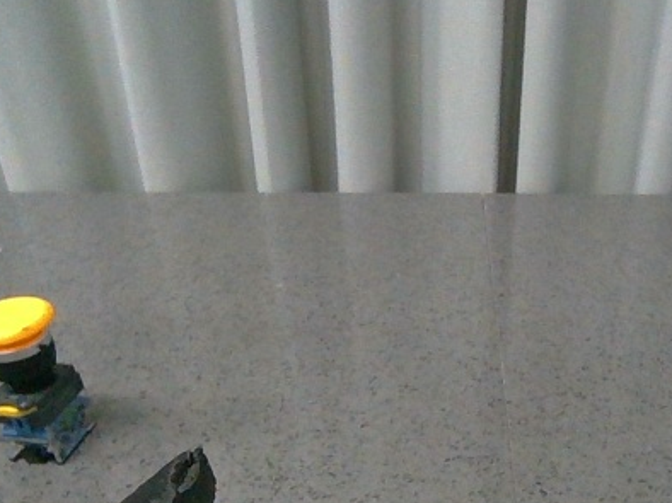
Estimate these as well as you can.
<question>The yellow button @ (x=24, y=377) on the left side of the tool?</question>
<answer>Yes.</answer>
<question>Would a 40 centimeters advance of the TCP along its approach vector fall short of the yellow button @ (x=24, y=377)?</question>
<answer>No.</answer>
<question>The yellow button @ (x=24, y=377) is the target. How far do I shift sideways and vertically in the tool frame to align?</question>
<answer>Left: 18.9 centimeters, then down: 11.3 centimeters.</answer>
